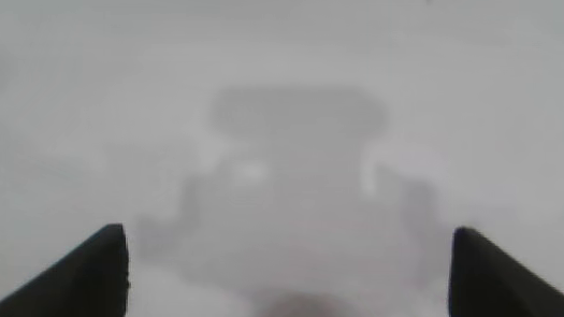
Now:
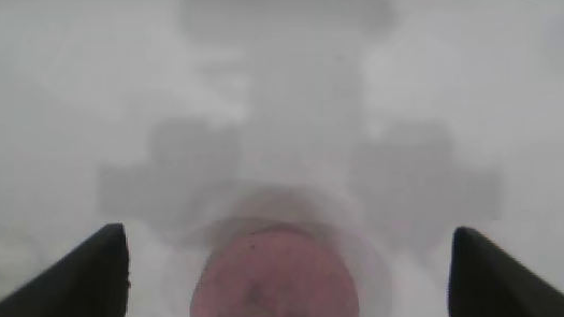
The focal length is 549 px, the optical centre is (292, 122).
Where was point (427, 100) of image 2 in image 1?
[433, 218]
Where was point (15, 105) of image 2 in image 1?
[86, 207]
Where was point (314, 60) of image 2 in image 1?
[339, 180]
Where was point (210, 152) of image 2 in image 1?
[248, 254]
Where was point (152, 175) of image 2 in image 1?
[196, 273]
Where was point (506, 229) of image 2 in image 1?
out of view
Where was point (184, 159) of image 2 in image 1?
[225, 260]
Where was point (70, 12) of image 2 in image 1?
[140, 132]
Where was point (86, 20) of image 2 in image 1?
[153, 140]
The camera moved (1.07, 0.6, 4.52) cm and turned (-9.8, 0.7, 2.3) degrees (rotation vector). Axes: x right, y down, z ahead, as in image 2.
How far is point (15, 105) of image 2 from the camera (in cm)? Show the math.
In image 1: (86, 207)
Lens distortion: small
Corrected for the turn = (86, 207) rotated by (9.8, -0.7, -2.3) degrees = (83, 121)
Shift in x = 83 - 15 = 68 px
Pixels from centre = 83 - 292 = -209 px
Depth = (focal length * move right - pixels from centre * move ahead) / shift = (549 * 1.07 - (-209) * 4.52) / 68 = (587.43 - (-944.68)) / 68 = 1532.11 / 68 = 22.5 cm
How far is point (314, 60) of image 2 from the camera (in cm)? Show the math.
In image 1: (339, 180)
Lens distortion: small
Corrected for the turn = (339, 180) rotated by (9.8, -0.7, -2.3) degrees = (332, 84)
Shift in y = 84 - 60 = 24 px
Pixels from centre = 84 - 122 = -38 px
Depth = (focal length * move down - pixels from centre * move ahead) / shift = (549 * 0.6 - (-38) * 4.52) / 24 = (329.4 - (-171.76)) / 24 = 501.16 / 24 = 20.9 cm
